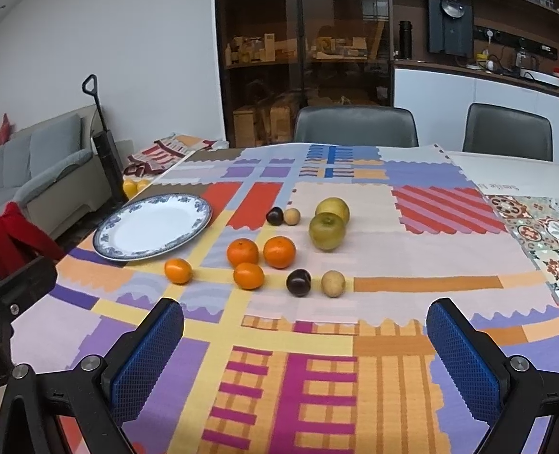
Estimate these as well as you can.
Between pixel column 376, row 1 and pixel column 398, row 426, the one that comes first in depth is pixel column 398, row 426.
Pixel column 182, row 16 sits 56.5 in from the camera.
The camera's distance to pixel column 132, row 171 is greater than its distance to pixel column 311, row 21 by 11.6 in.
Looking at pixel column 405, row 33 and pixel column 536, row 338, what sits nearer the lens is pixel column 536, row 338.
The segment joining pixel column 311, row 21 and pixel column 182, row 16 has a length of 34.9 in.
